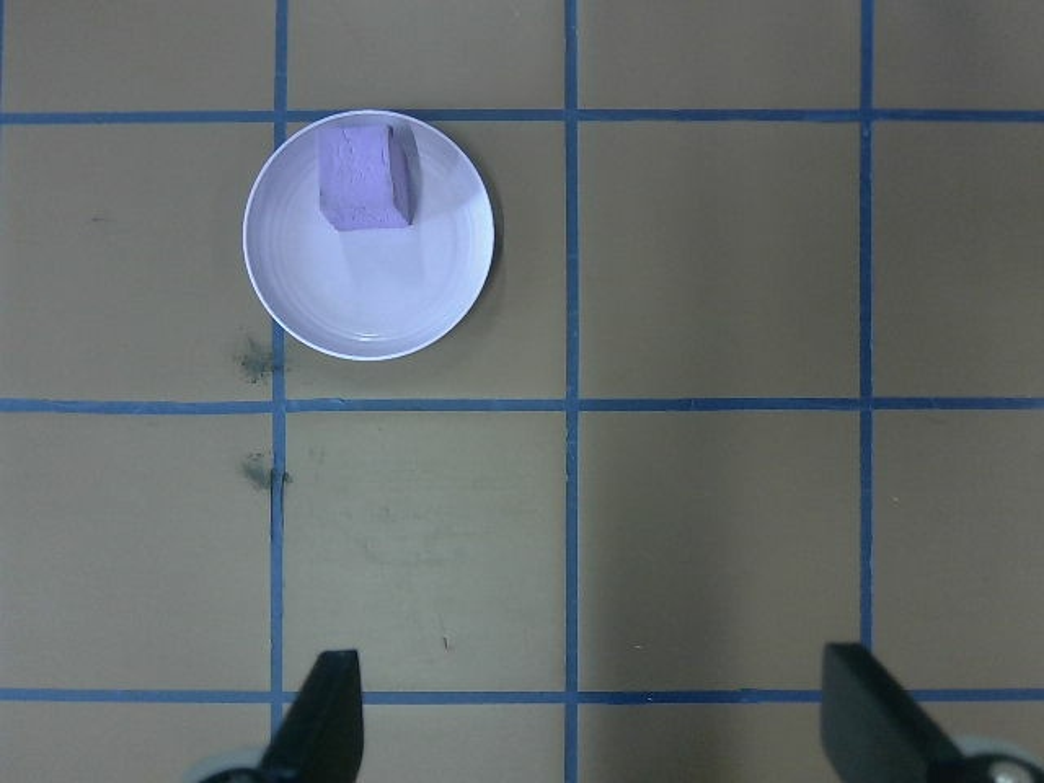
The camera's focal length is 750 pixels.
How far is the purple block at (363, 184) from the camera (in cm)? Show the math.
Real span ~ 7.4 cm
Opposite edges: (361, 126), (365, 227)
Span in the image = sqrt((365 - 361)**2 + (227 - 126)**2) = 101 px
Depth = focal length * real span / span in the image = 750 * 7.4 / 101 = 55.0 cm
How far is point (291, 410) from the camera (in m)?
0.62
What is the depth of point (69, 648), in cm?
61.6
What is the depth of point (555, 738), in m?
0.61
